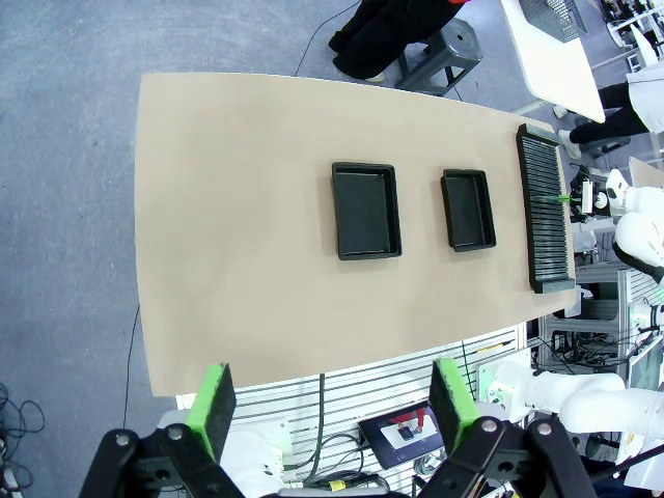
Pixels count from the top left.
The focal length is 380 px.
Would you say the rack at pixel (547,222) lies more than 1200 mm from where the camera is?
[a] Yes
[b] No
[b]

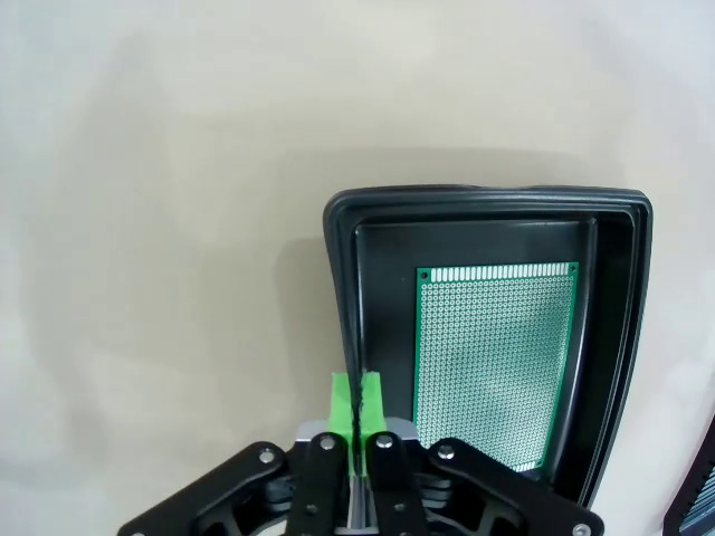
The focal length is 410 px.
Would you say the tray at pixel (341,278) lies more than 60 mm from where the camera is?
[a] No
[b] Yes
[b]

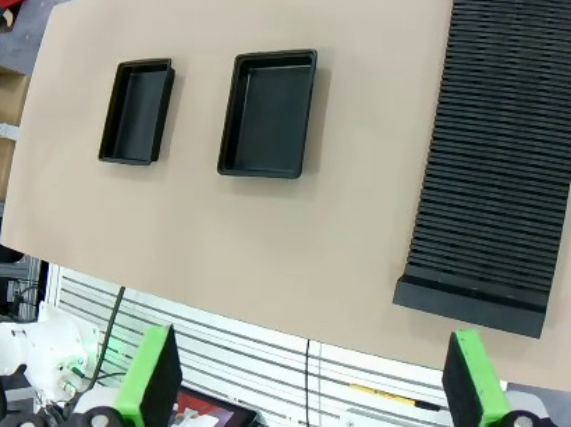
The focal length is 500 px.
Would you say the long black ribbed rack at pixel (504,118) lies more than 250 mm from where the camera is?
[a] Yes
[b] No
[a]

